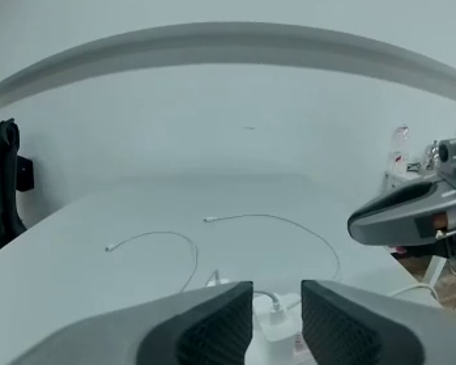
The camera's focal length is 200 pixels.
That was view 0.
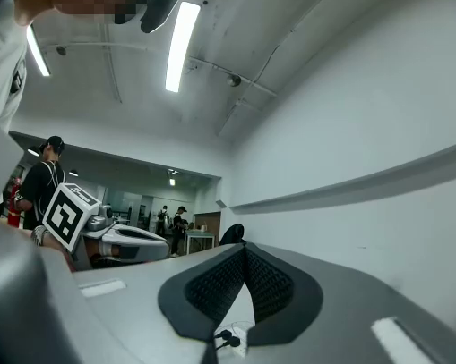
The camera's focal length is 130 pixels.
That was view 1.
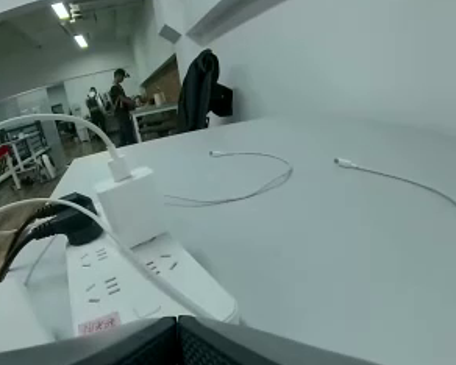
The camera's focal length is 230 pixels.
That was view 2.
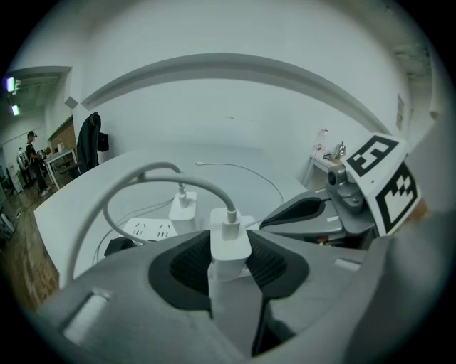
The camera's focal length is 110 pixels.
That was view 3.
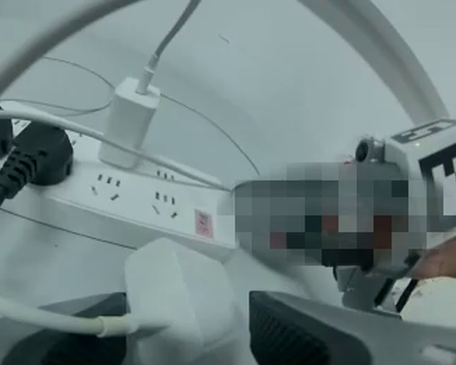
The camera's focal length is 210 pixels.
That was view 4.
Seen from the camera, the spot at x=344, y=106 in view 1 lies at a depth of 77.3 centimeters.
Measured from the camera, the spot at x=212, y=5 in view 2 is 153.7 centimeters away.
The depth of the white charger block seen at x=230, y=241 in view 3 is 8.5 centimeters.
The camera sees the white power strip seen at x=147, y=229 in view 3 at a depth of 13.6 centimeters.
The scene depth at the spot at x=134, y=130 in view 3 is 97.2 centimeters.
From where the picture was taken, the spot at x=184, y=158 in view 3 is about 52.4 centimeters away.
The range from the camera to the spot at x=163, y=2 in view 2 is 206.0 centimeters.
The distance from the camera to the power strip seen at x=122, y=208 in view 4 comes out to 12.3 centimeters.
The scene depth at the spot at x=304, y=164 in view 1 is 116.3 centimeters.
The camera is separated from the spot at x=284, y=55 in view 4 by 93.1 centimeters.
